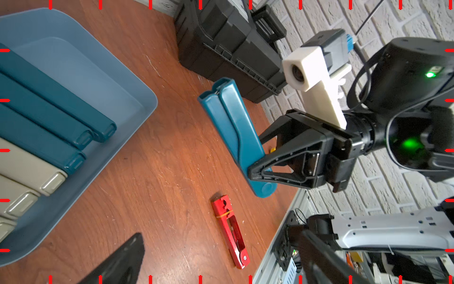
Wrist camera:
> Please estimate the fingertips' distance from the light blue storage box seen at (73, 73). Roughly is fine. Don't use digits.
thirty-four centimetres
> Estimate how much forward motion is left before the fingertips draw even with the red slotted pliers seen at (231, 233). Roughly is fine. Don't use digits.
seventeen centimetres
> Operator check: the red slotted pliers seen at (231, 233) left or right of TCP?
right
